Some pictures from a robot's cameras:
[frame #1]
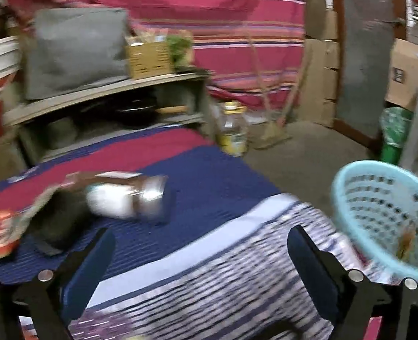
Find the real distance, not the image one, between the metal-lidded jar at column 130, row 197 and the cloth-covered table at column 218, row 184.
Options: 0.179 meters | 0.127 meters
0.127 meters

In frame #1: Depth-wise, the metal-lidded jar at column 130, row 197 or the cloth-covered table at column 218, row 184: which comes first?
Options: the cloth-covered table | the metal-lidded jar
the metal-lidded jar

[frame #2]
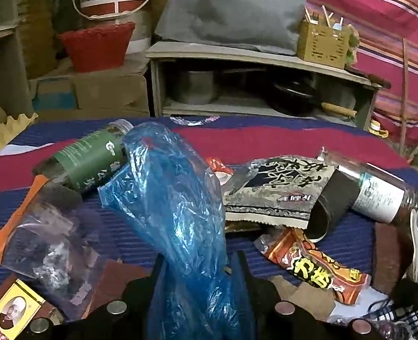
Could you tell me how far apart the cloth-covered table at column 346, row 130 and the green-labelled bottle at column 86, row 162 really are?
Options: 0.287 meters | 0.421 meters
0.421 meters

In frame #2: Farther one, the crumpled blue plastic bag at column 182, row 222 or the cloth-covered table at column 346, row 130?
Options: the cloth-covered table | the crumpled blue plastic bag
the cloth-covered table

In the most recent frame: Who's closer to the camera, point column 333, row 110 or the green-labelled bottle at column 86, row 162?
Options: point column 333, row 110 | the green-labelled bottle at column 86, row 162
the green-labelled bottle at column 86, row 162

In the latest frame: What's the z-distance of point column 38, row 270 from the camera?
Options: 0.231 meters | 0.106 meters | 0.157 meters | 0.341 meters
0.157 meters

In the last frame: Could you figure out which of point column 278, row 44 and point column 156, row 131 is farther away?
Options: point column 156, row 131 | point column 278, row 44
point column 278, row 44

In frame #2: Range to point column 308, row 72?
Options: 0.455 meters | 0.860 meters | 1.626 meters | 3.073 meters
0.860 meters

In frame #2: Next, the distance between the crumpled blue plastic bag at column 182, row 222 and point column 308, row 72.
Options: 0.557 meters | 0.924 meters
0.924 meters

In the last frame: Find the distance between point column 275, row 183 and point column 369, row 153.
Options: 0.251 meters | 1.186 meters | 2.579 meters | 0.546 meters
0.251 meters

